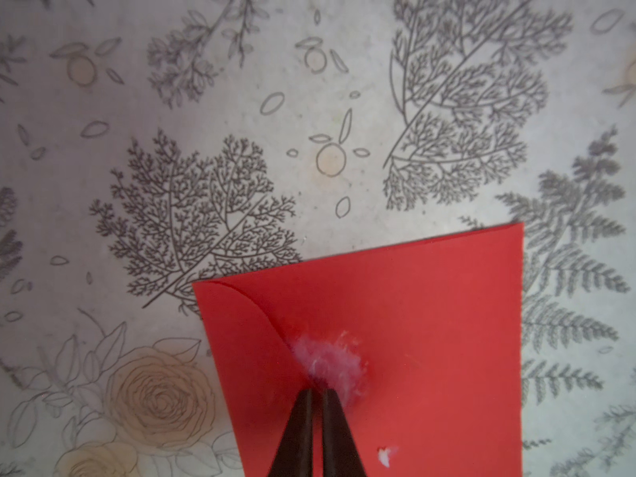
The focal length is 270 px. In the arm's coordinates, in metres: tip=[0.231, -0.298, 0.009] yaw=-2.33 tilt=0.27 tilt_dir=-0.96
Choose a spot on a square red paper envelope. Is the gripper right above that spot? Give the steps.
Square red paper envelope: at (400, 320)
Spot straight below the gripper: (323, 398)
Gap right in the image ≈ 0.025 m
Gap up in the image ≈ 0.028 m
Image right, in the arm's axes = (cos(yaw), sin(yaw)) = (cos(-2.33), sin(-2.33)) = (-0.688, -0.725)
Image up, in the arm's axes = (-sin(yaw), cos(yaw)) = (0.725, -0.688)
Move = gap right × image right + gap up × image up = 0.025 × (-0.688, -0.725) + 0.028 × (0.725, -0.688) = (0.003, -0.037) m
New position = tip + move = (0.231, -0.298) + (0.003, -0.037) = (0.234, -0.335) m
Length of the move = √(0.003² + (-0.037)²) = 0.037 m
Lined up (within 0.02 m)? 0.037 ≥ 0.02, so no
